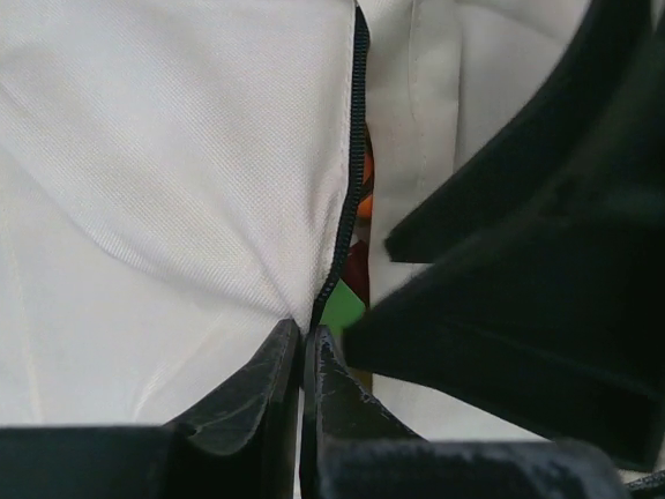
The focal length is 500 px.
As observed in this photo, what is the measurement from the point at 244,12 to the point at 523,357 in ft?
0.473

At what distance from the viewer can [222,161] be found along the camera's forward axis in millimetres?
169

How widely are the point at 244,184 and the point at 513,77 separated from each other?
124mm

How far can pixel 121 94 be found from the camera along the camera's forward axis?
18.5cm

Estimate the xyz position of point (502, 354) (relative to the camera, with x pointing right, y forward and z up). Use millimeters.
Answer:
(43, 125, -26)

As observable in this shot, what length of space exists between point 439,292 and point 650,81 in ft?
0.208

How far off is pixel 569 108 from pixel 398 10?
0.232 feet

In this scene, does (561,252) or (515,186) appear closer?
(561,252)

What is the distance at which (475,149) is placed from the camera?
0.216 meters

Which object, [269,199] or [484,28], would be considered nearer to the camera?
[269,199]

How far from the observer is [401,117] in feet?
0.636

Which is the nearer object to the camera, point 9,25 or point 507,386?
point 507,386

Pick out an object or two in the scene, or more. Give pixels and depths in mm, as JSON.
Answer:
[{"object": "black zipper", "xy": [355, 179], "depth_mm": 163}]

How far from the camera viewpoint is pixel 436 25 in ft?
0.608

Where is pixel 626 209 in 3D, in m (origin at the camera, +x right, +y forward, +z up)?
(0.055, 0.094, 0.008)

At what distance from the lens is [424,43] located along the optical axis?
0.186m

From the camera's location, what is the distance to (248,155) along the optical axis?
0.544ft

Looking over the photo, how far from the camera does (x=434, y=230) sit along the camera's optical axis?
0.180 meters
